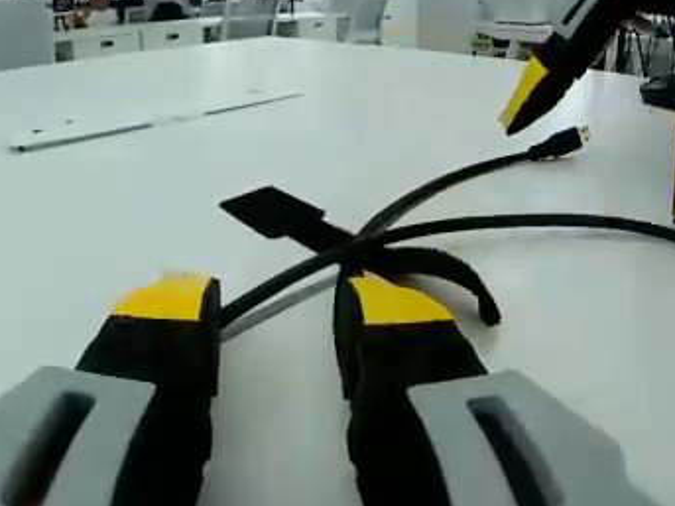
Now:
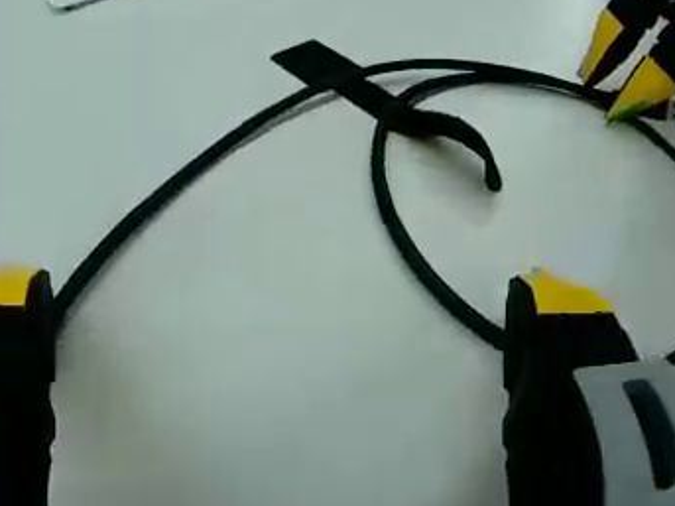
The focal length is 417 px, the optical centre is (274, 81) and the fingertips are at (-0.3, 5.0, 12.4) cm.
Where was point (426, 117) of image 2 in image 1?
[395, 253]
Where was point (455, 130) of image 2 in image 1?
[433, 265]
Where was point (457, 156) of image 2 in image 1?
[440, 293]
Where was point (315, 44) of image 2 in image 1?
[272, 190]
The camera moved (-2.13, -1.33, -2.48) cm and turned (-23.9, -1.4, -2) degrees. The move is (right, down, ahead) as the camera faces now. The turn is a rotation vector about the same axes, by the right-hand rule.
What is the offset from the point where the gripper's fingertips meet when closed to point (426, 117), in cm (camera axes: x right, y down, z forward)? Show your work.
Same point in image 1: (395, 253)
Lens distortion: too large to triangulate
Depth: about 18.1 cm
Right of the camera: about 6.9 cm
Down from the camera: about 1.6 cm
From the fingertips = (right, down, depth) - fingertips = (6.9, 1.6, 18.1) - (-0.3, 5.0, 12.4) = (7.2, -3.4, 5.7) cm
If I closed now, would that point be between the fingertips? no
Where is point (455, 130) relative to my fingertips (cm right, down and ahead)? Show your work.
Same point in image 1: (433, 265)
Lens distortion: too large to triangulate
Depth: about 16.9 cm
Right of the camera: about 7.9 cm
Down from the camera: about 2.1 cm
From the fingertips = (right, down, depth) - fingertips = (7.9, 2.1, 16.9) - (-0.3, 5.0, 12.4) = (8.2, -2.9, 4.5) cm
If I closed now, would that point be between the fingertips? no
